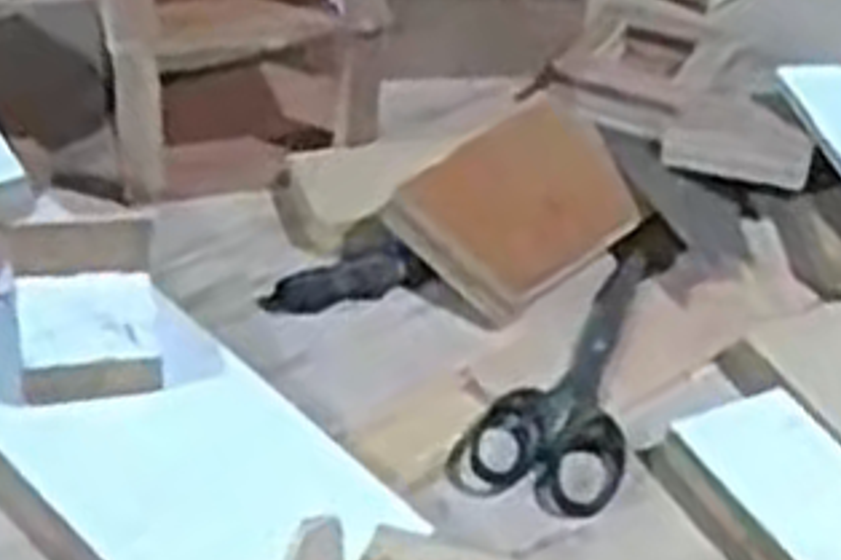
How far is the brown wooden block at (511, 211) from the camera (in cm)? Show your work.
Opposite edges: (422, 260), (602, 135)
True size ≈ 9.1 cm
Size in the image = √((602 - 422)² + (260 - 135)²) = 219 px
Focal length ≈ 1810 px
Depth = focal length × true size / size in the image = 1810 × 9.1 / 219 = 75.2 cm
